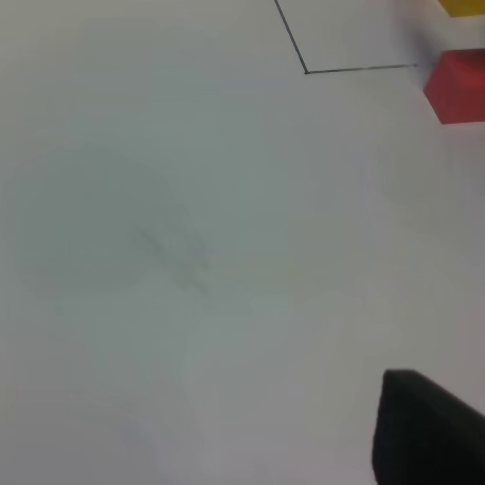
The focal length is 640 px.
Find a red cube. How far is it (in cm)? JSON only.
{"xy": [459, 87], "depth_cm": 49.7}
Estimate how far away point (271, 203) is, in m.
0.452
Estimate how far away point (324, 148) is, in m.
0.489
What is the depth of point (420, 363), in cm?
39.0
